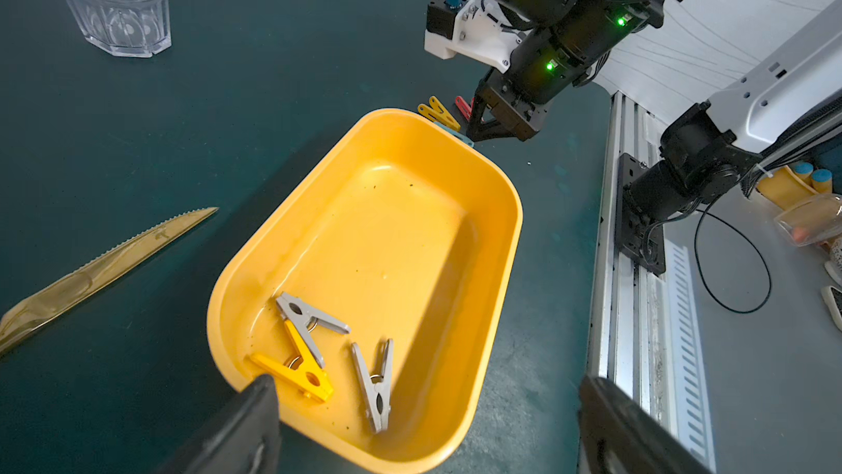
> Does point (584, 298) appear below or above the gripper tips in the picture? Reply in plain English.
Point (584, 298) appears above the gripper tips in the picture.
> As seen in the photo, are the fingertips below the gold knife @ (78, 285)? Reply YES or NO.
YES.
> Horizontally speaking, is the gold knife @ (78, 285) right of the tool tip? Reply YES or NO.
NO.
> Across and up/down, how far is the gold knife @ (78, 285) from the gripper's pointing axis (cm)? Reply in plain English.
Aligning the claw with the gold knife @ (78, 285) in the tool frame takes 21.7 cm left and 5.0 cm down.
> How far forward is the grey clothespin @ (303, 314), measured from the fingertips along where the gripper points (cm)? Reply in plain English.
Projected onto the approach axis, the distance from the fingertips to the grey clothespin @ (303, 314) comes to 12.2 cm.
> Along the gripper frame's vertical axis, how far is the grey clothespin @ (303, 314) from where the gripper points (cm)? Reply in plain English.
The gripper's vertical error to the grey clothespin @ (303, 314), expressed in its own frame, is 8.9 cm down.
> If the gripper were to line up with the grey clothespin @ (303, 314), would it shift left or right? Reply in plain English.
In this image, the grey clothespin @ (303, 314) sits on the gripper's left.
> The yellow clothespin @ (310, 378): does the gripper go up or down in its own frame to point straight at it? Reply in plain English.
In gripper coordinates, the vertical direction toward the yellow clothespin @ (310, 378) is down.
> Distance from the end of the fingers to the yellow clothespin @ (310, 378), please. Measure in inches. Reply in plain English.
From the fingertips, the distance to the yellow clothespin @ (310, 378) comes to 6.7 in.
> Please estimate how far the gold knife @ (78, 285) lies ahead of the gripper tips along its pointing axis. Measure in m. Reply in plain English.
Depth-wise, along the approach, the gold knife @ (78, 285) lies in front of the fingers by 0.104 m.
